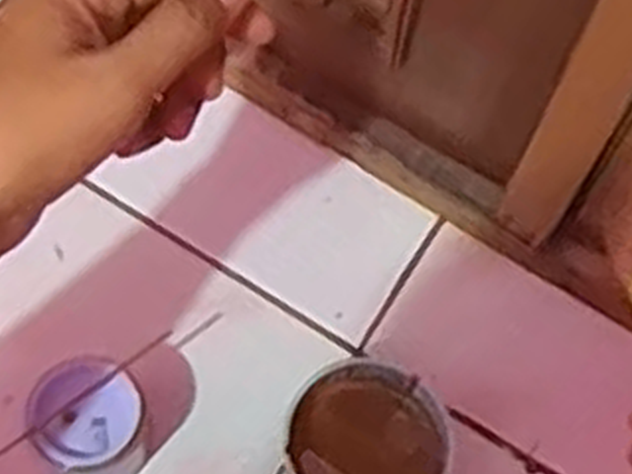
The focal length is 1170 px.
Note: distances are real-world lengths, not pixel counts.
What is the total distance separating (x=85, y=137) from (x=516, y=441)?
334 mm

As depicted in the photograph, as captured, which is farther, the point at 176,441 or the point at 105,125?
the point at 176,441

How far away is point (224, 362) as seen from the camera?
24.82 inches

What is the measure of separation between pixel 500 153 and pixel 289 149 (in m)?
0.135

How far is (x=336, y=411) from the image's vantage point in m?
0.562

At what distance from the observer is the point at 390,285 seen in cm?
65.1

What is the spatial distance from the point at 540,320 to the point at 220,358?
6.79 inches

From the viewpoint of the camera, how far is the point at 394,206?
26.23 inches

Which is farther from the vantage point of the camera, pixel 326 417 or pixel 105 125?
pixel 326 417

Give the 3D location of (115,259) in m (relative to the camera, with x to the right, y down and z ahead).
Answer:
(-0.112, 0.013, 0.647)

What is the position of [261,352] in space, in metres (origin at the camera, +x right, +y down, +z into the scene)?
(-0.030, 0.062, 0.633)

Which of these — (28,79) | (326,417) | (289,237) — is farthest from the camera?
(289,237)

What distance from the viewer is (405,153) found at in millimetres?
639

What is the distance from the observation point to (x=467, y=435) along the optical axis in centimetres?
61.9

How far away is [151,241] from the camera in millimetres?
652

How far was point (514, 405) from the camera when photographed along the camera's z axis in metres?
0.624

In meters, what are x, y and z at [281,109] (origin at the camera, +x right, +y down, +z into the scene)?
(-0.020, -0.072, 0.659)

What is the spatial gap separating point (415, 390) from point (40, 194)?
254 mm

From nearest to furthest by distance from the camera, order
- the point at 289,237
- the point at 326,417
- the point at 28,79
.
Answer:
the point at 28,79, the point at 326,417, the point at 289,237

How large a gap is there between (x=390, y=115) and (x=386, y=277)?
0.091 m

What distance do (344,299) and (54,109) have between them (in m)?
0.315

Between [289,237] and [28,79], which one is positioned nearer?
[28,79]

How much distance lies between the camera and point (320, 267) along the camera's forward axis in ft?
2.155
